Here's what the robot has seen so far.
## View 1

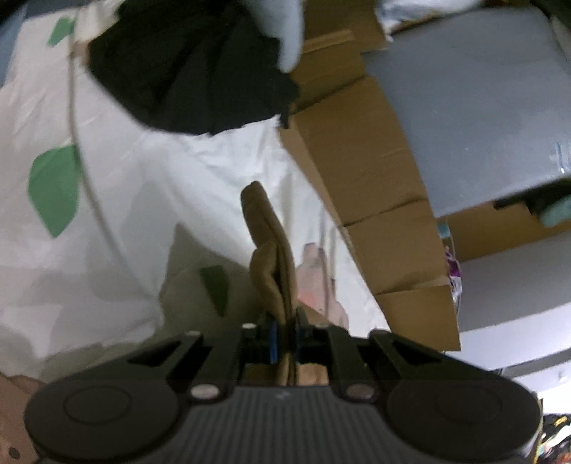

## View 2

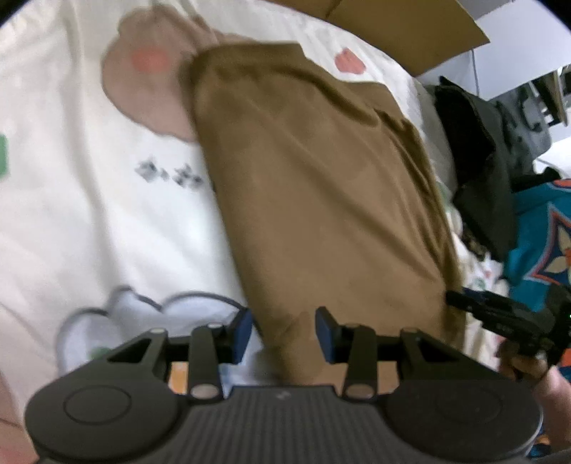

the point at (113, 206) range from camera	0.15 m.
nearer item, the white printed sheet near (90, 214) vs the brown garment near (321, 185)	The white printed sheet.
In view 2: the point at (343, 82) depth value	0.26 m.
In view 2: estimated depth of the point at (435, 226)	0.29 m.
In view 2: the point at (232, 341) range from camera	0.09 m.
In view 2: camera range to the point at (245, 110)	0.19 m.
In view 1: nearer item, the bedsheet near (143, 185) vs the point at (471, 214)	The bedsheet near (143, 185).
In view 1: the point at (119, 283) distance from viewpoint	0.18 m.
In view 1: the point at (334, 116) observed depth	0.51 m.
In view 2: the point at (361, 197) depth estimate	0.22 m.
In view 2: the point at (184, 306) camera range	0.16 m.
